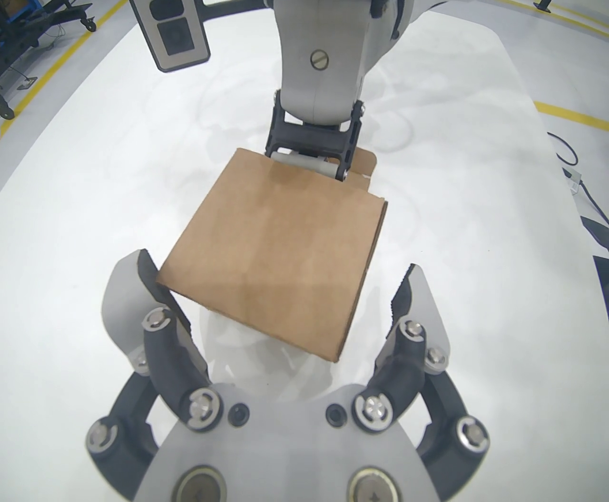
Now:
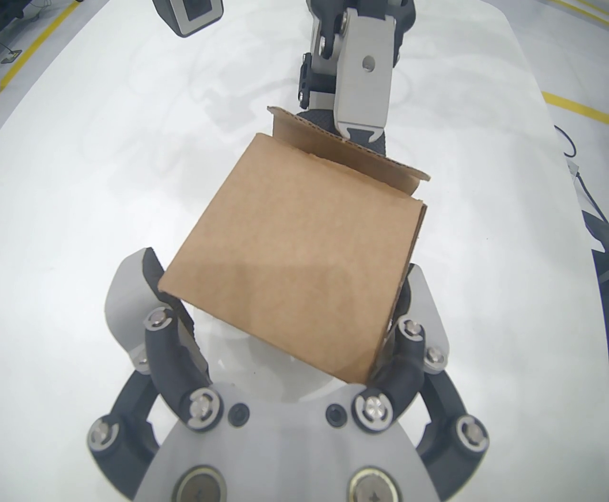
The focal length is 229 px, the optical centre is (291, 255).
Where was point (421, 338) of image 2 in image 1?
[422, 339]
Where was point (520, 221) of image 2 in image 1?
[519, 231]
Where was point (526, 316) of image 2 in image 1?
[531, 322]
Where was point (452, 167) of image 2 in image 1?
[451, 182]
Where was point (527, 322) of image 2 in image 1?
[532, 328]
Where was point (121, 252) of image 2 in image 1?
hidden
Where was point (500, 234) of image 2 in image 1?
[500, 244]
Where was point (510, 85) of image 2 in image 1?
[504, 102]
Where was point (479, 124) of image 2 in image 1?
[475, 140]
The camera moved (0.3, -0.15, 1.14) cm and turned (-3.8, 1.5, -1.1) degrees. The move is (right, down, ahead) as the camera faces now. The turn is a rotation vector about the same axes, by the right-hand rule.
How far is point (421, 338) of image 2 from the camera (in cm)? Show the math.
Same point in image 1: (422, 339)
Lens distortion: small
Corrected for the turn = (422, 339) rotated by (3.8, -1.5, 1.1) degrees = (410, 323)
Shift in y = 323 - 338 = -15 px
Pixels from centre = 323 - 255 = 68 px
Depth = (focal length × move down - pixels from centre × move ahead) / shift = (229 × (-0.15) - 68 × 1.14) / (-15) = (-34.35 - 77.52) / (-15) = -111.87 / (-15) = 7.5 cm
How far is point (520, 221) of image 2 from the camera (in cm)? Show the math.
Same point in image 1: (519, 231)
Lens distortion: too large to triangulate
Estimated depth ≈ 19.4 cm
